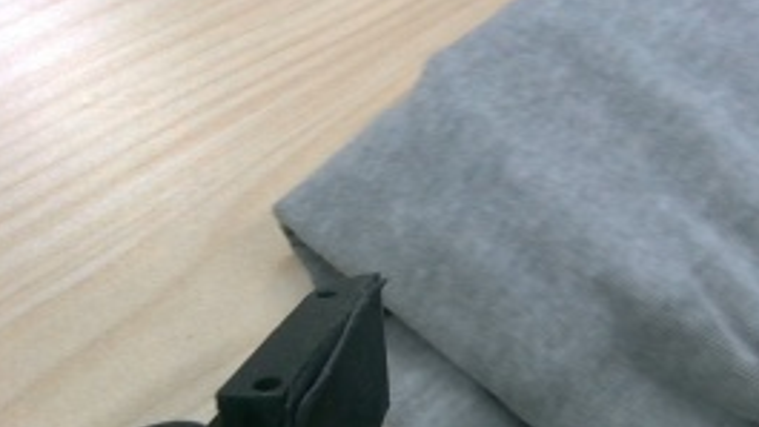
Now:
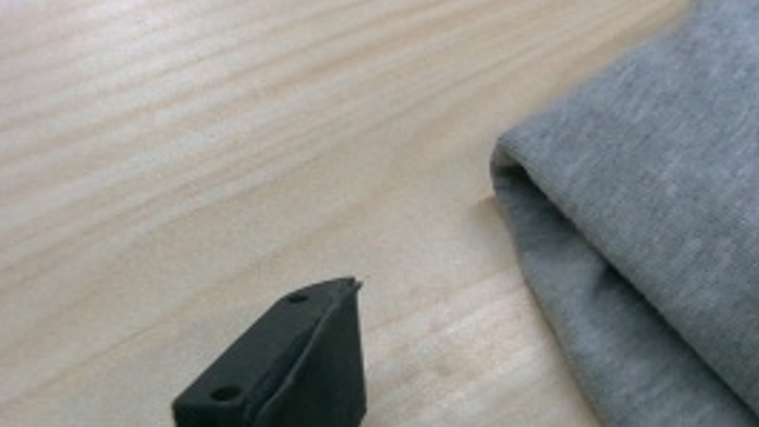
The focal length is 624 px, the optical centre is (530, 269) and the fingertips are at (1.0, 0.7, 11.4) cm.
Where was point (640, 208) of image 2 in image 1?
[378, 249]
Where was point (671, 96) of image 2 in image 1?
[397, 153]
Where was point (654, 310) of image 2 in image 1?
[411, 330]
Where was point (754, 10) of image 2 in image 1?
[471, 67]
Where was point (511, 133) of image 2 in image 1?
[282, 202]
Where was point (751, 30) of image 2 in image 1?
[466, 86]
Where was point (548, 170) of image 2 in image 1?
[308, 229]
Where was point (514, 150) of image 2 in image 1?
[282, 217]
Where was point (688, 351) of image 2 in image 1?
[444, 358]
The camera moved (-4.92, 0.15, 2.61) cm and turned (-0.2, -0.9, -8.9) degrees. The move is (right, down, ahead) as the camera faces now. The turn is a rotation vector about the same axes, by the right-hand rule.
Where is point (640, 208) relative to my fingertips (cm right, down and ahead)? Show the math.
Match in image 1: (378, 249)
Lens distortion: small
Corrected for the turn = (378, 249) rotated by (0.2, 0.9, 8.9) degrees = (393, 224)
Disparity in x = 393 - 640 = -247 px
Pixels from centre = 393 - 530 = -137 px
Depth = (focal length * move right - pixels from centre * move ahead) / disparity = (624 * (-4.92) - (-137) * 2.61) / (-247) = (-3070.08 - (-357.57)) / (-247) = -2712.51 / (-247) = 11.0 cm
Right of the camera = (x - centre x) * depth / focal length = (640 - 530) * 11.0 / 624 = 1.9 cm
Down from the camera = (y - centre y) * depth / focal length = (208 - 269) * 11.0 / 624 = -1.1 cm
Offset = (right, down, depth) - fingertips = (1.9, -1.1, 11.0) - (1.0, 0.7, 11.4) = (0.9, -1.8, -0.4) cm
Would closing now pinch that exact spot? no
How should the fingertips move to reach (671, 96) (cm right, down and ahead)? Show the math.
Match in image 1: (397, 153)
Lens distortion: small
Corrected for the turn = (397, 153) rotated by (0.2, 0.9, 8.9) degrees = (427, 133)
Disparity in x = 427 - 671 = -244 px
Pixels from centre = 427 - 530 = -103 px
Depth = (focal length * move right - pixels from centre * move ahead) / disparity = (624 * (-4.92) - (-103) * 2.61) / (-244) = (-3070.08 - (-268.83)) / (-244) = -2801.25 / (-244) = 11.5 cm
Right of the camera = (x - centre x) * depth / focal length = (671 - 530) * 11.5 / 624 = 2.6 cm
Down from the camera = (y - centre y) * depth / focal length = (96 - 269) * 11.5 / 624 = -3.2 cm
Offset = (right, down, depth) - fingertips = (2.6, -3.2, 11.5) - (1.0, 0.7, 11.4) = (1.6, -3.9, 0.1) cm
Would closing now pinch that exact spot? no
